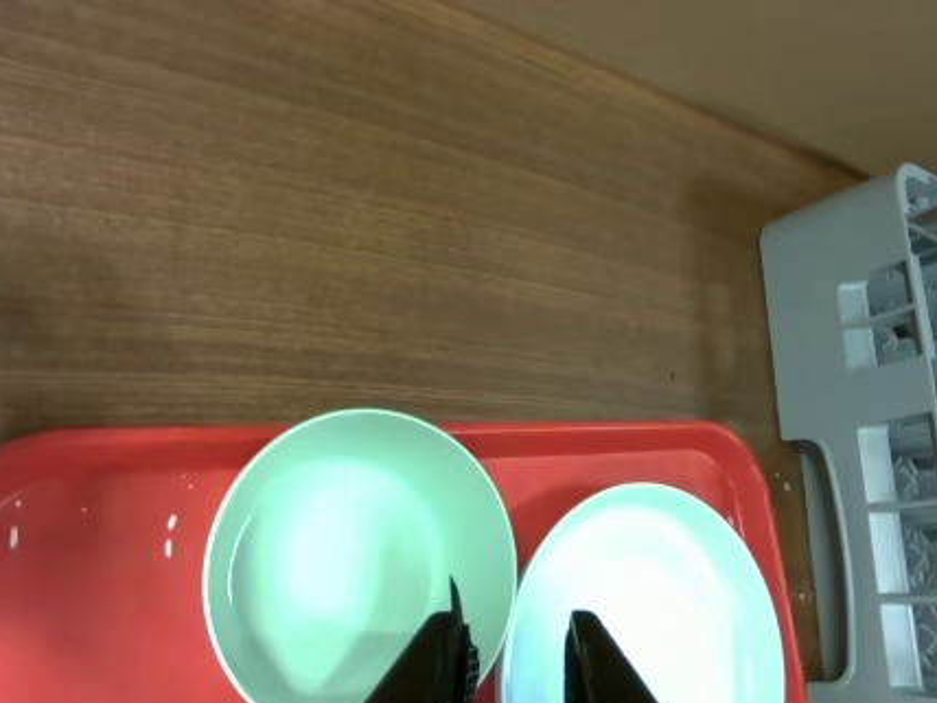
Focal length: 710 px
finger alignment to the red tray at (53,682) - left by 157mm, then down by 118mm
the green bowl at (360,513) left-right relation to gripper - left
fingertips to the green bowl at (360,513) along approach axis - 183mm
